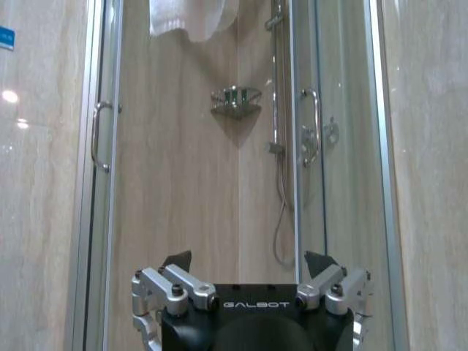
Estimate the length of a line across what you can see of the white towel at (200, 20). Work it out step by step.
Physical size: about 20.4 cm
Edges: (150, 20), (233, 20)
Size in the image = 233 - 150 = 83 px
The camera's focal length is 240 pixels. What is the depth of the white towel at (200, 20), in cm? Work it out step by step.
Depth = focal length * physical size / size in the image = 240 * 20.4 / 83 = 59.0 cm
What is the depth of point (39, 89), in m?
0.996
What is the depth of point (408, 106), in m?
0.836
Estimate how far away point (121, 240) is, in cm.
112.4
